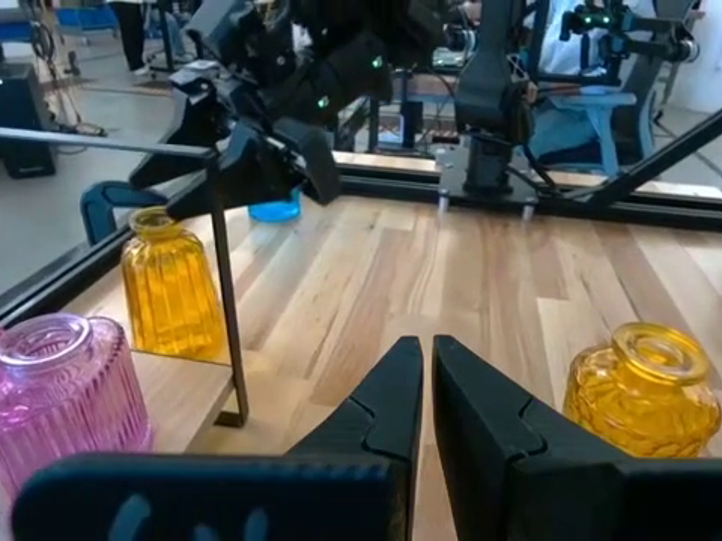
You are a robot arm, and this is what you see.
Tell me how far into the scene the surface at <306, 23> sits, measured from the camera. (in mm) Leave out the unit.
341
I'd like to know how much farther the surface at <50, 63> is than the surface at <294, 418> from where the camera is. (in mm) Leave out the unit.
3825
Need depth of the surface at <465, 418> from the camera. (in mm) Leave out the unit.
75
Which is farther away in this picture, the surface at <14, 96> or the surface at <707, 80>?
surface at <707, 80>
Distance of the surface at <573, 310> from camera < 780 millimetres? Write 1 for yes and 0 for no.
1
